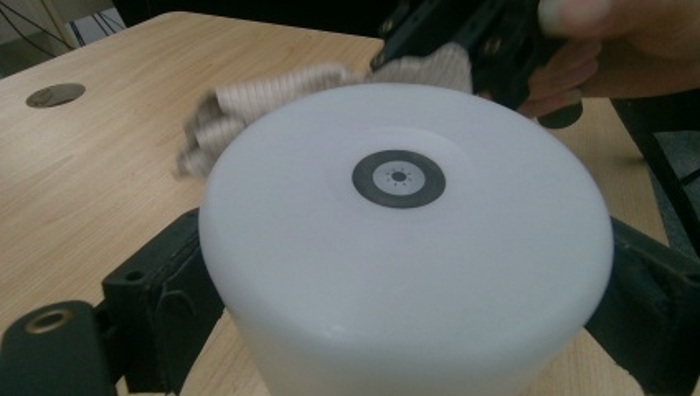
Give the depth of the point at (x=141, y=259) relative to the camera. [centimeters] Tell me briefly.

The point at (x=141, y=259) sits 6.8 centimeters from the camera.

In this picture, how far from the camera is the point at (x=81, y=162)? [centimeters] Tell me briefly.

From the viewpoint of this photo, the point at (x=81, y=162) is 27.2 centimeters away.

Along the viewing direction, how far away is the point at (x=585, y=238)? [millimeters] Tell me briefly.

The range from the camera to the point at (x=585, y=238) is 61 millimeters.

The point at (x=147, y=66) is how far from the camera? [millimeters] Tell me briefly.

From where the picture was taken, the point at (x=147, y=66) is about 392 millimeters away.

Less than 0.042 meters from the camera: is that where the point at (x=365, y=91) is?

no

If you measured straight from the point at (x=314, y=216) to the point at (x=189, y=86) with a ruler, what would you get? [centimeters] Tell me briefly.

The distance from the point at (x=314, y=216) to the point at (x=189, y=86) is 35.3 centimeters.

